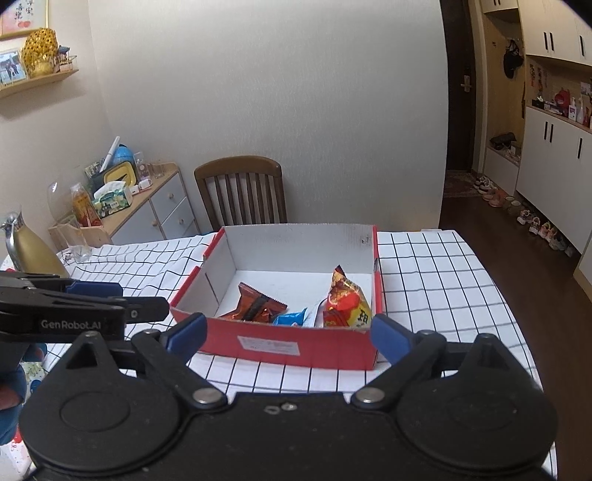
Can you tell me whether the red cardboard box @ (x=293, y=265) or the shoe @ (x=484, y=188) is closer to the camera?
red cardboard box

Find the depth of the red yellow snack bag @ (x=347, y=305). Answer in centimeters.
33.0

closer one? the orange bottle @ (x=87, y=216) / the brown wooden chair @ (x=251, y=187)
orange bottle

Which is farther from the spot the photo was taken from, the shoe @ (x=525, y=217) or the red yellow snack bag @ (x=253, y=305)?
shoe

